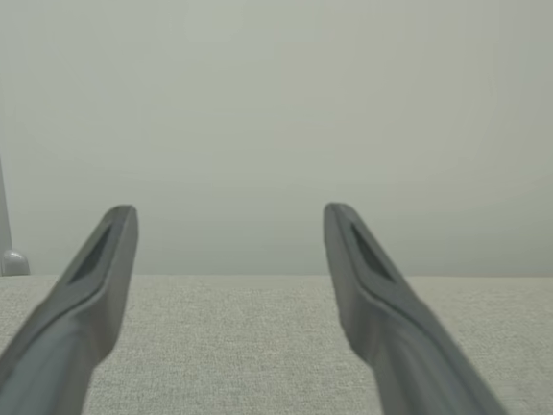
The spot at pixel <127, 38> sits 50.0 centimetres from the camera.
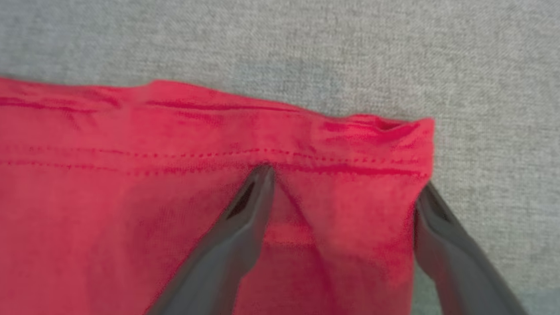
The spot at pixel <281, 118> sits 11.2 centimetres from the camera.
